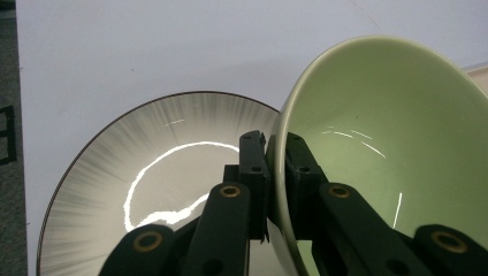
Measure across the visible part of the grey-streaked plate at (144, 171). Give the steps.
Actual size ≈ 15.4 cm
Opposite edges: (39, 242), (259, 102)
Apparent size = √((259 − 39)² + (242 − 102)²) = 261 px
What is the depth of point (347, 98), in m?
0.122
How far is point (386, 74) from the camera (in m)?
0.103
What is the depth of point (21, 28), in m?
0.213
